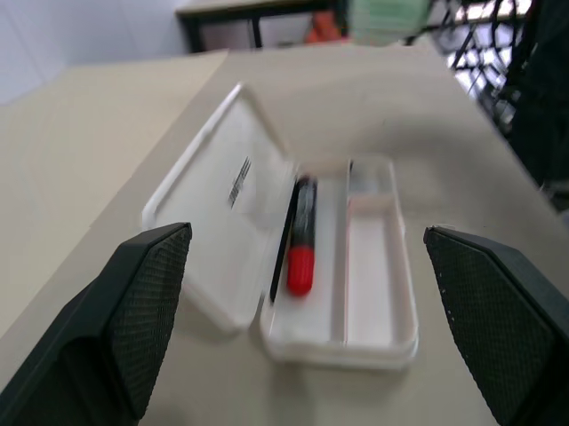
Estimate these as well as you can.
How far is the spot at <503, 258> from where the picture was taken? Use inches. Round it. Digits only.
3

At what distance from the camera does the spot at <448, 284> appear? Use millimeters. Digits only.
90

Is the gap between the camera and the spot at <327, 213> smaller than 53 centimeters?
yes

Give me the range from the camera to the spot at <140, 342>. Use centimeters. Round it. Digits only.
7

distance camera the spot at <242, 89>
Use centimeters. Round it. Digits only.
27

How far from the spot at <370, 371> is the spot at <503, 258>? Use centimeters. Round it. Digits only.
13

